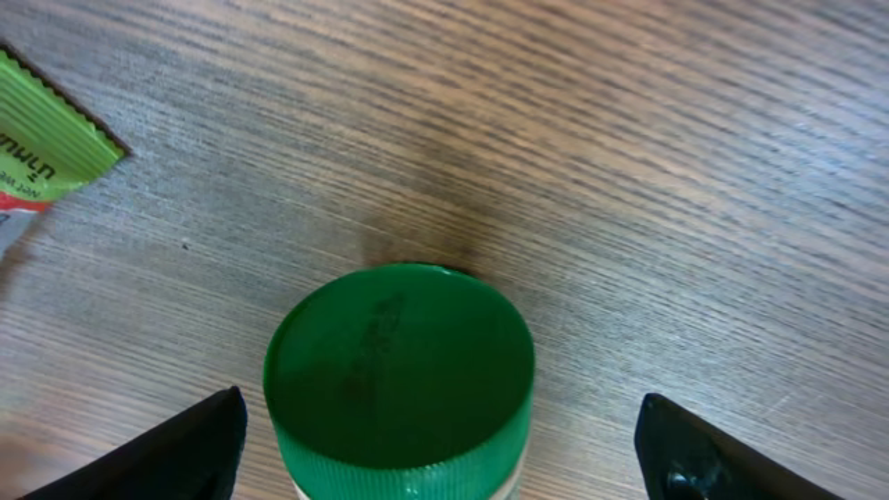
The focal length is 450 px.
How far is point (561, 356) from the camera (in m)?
0.15
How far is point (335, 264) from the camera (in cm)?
14.3
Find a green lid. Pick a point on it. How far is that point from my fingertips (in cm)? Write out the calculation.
Where the fingertips would meet: pixel (439, 414), depth ≈ 9.5 cm
Green lid: pixel (399, 359), depth ≈ 10.2 cm
Forward = object depth - fingertip depth = 10.2 - 9.5 = 0.7 cm
Right of the fingertips ≈ -0.9 cm
Down from the fingertips ≈ -1.0 cm
Straight-line distance = √(forward² + right² + down²) = √(0.7² + (-0.9)² + (-1.0)²) = 1.5 cm
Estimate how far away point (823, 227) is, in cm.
11.5
